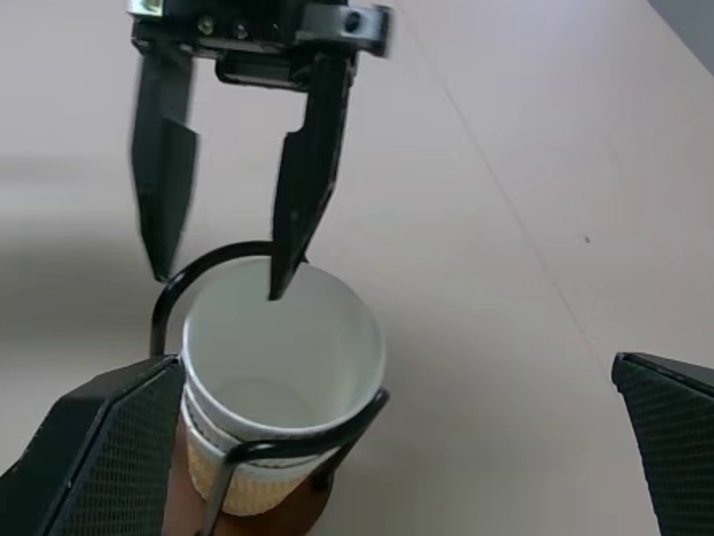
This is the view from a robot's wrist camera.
Locate any paper cups and estimate the distance from the camera (cm).
column 282, row 380, 28.2cm
